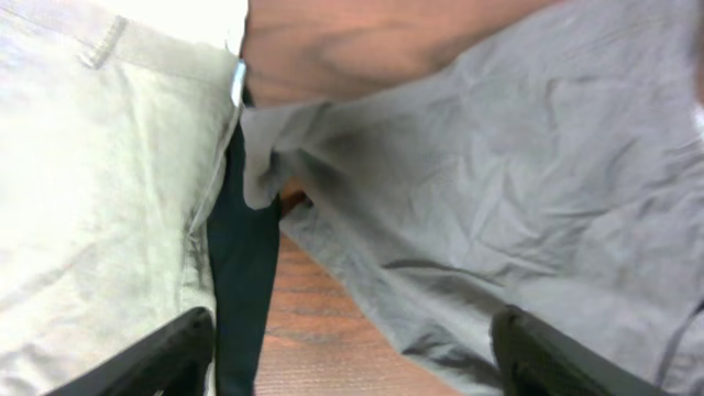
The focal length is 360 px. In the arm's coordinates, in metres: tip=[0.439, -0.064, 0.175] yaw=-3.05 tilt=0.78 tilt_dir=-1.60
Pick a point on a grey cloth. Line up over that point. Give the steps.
Grey cloth: pixel (502, 179)
Going straight down, the gripper lands at: (322, 317)
Error right in the picture ≈ 0.153 m
Error up in the picture ≈ 0.118 m
Picture right, in the arm's axes = (cos(yaw), sin(yaw)) = (cos(-3.05), sin(-3.05)) = (-0.996, -0.091)
Picture up, in the arm's axes = (-sin(yaw), cos(yaw)) = (0.091, -0.996)
Move = error right × picture right + error up × picture up = 0.153 × (-0.996, -0.091) + 0.118 × (0.091, -0.996) = (-0.142, -0.131) m
Goal = tip + move = (0.439, -0.064) + (-0.142, -0.131) = (0.297, -0.195) m
Length of the move = √((-0.142)² + (-0.131)²) = 0.193 m
Lined up before moving (within 0.02 m)? 0.193 ≥ 0.02, so no
